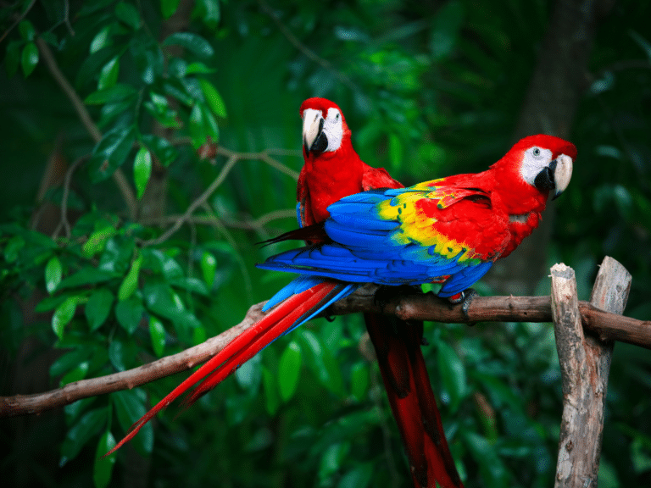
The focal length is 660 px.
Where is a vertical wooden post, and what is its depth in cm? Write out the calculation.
Pixel: (584, 370)
Edge pixels: (575, 487), (606, 257)
Size in pixels = sqrt((606 - 575)^2 + (487 - 257)^2) = 232 px
True size: about 34.0 cm
Depth = focal length * true size / size in pixels = 660 * 34.0 / 232 = 96.7 cm
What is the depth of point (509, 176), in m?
1.105
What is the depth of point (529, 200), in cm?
110.4
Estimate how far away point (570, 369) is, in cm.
97.8
